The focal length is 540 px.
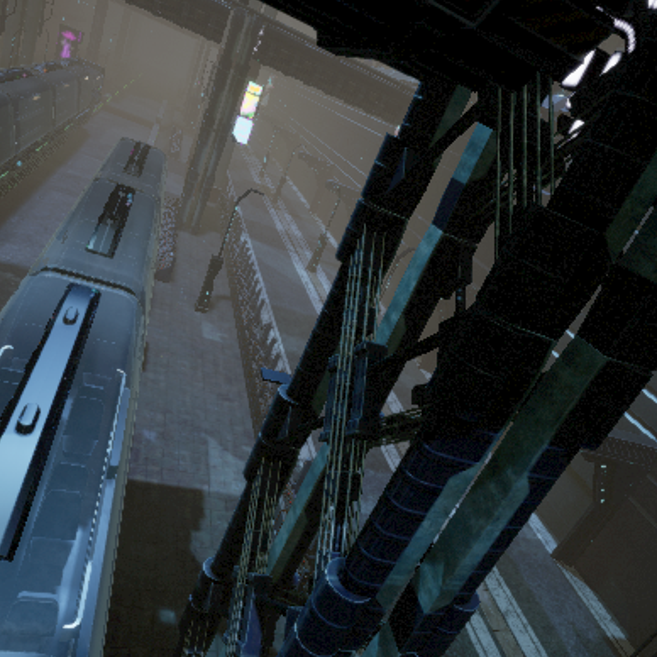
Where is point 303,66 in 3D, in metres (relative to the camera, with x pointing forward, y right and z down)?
(29.50, -1.31, -13.80)

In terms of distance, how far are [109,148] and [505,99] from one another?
51.6m

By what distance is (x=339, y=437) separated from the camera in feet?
16.3

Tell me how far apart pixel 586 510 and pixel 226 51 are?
2896 centimetres

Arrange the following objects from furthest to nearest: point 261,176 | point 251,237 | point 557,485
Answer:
point 261,176 → point 251,237 → point 557,485

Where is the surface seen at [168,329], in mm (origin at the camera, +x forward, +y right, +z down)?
(20998, -6213, 74)

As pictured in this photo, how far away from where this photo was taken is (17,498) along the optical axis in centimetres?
540

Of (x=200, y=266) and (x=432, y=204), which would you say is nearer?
(x=200, y=266)

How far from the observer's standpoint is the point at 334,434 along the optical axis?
4.94 metres

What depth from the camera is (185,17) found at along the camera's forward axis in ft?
89.7

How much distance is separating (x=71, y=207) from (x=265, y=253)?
38.1 feet

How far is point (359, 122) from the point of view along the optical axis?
48940 mm

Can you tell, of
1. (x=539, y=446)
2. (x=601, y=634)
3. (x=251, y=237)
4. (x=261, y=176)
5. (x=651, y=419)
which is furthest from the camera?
(x=261, y=176)

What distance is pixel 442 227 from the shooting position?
568 cm

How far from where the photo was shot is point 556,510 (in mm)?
18938

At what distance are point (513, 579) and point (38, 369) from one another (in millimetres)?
14371

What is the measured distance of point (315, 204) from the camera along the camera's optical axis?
53.7m

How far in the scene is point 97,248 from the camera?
12099 millimetres

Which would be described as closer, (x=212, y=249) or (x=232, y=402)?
(x=232, y=402)

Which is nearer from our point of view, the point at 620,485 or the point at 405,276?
the point at 405,276

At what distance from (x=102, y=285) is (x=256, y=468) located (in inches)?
268

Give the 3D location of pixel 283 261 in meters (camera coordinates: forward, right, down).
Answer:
(35.24, -2.90, -4.24)

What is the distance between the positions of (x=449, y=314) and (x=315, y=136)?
4215 cm
